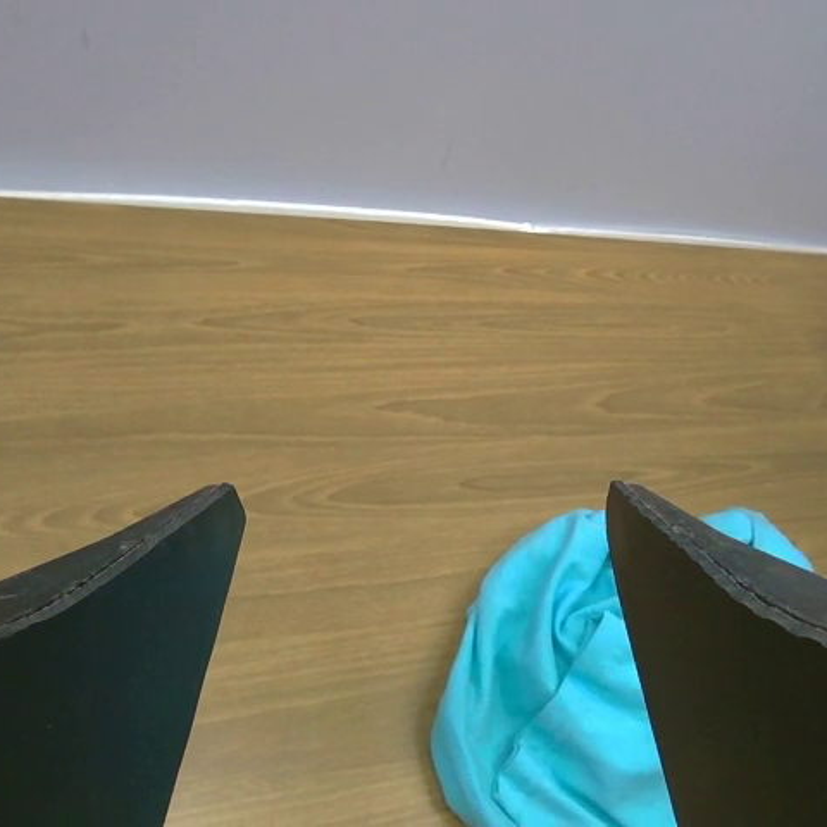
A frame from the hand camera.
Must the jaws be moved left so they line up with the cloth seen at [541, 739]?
no
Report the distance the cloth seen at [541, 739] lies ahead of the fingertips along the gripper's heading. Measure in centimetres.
1.2 cm
